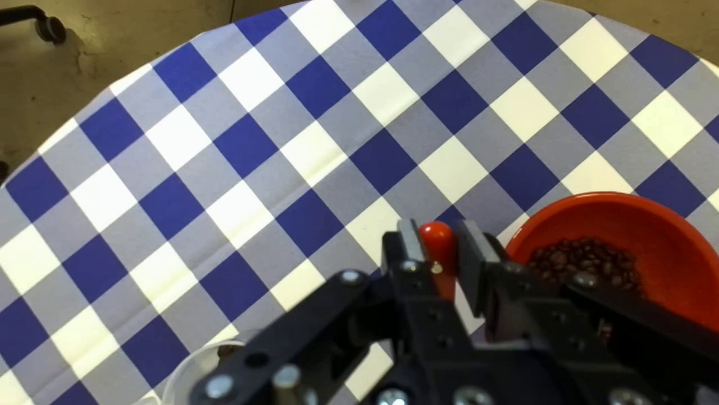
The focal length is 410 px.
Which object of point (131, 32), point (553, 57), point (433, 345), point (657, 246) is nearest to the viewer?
point (433, 345)

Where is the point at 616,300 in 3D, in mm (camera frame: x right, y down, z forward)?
(70, 27, 113)

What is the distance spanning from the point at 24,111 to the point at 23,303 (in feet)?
3.555

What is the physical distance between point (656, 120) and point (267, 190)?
337 millimetres

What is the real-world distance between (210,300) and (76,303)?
114 millimetres

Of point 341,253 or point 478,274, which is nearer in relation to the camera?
point 478,274

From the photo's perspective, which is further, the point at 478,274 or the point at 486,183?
the point at 486,183

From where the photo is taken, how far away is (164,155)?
360 millimetres

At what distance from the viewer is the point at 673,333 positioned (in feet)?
0.329

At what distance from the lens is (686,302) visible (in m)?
0.308

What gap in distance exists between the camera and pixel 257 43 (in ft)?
1.210

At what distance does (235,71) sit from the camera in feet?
1.202

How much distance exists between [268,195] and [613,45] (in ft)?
1.073

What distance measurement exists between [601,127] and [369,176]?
203mm

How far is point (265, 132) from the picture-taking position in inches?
14.15

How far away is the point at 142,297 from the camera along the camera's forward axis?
1.138ft

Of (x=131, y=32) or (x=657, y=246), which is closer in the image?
(x=657, y=246)

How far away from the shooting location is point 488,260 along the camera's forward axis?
13.6 cm

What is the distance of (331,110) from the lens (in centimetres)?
36.0

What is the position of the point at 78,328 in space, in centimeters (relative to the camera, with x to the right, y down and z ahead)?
(-23.4, 10.5, 34.5)

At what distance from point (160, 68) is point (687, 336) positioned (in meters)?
0.402

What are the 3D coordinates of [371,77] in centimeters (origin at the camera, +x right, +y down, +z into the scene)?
(1.1, -11.0, 36.2)

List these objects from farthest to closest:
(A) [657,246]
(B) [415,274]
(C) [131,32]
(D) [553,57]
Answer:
(C) [131,32] > (D) [553,57] > (A) [657,246] > (B) [415,274]
